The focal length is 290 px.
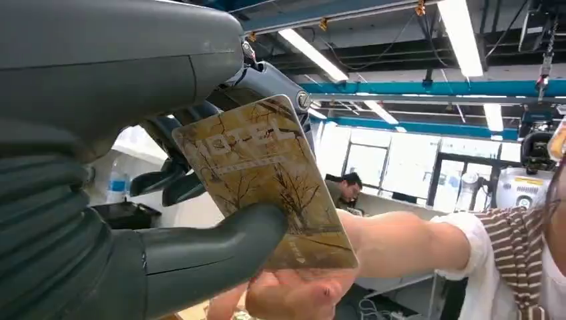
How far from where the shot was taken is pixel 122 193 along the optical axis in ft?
3.90
